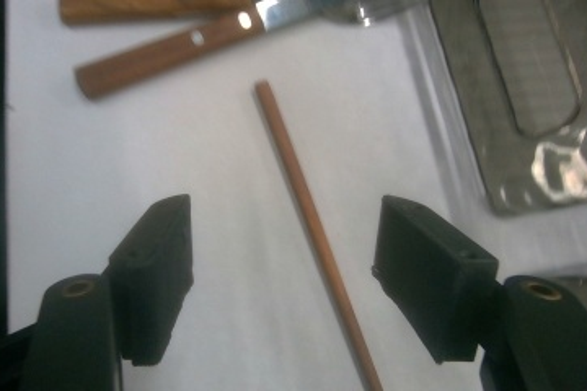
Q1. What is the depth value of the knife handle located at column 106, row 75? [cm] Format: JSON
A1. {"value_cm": 17.0}

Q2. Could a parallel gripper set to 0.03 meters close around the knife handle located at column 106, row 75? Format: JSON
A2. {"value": true}

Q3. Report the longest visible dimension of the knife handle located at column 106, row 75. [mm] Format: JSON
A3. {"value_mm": 98}

